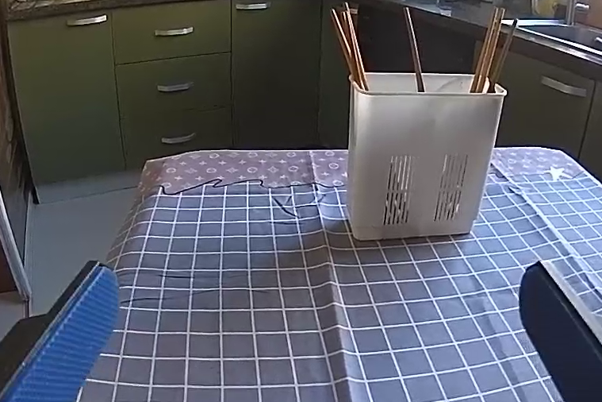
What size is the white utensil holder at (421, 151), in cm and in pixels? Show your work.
Real size: about 16.4 cm
Opposite edges: (422, 236), (428, 74)
Apparent size = sqrt((428 - 422)^2 + (236 - 74)^2) = 162 px
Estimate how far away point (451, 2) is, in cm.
162.5
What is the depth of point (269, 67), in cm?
202.0
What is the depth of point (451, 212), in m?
0.478
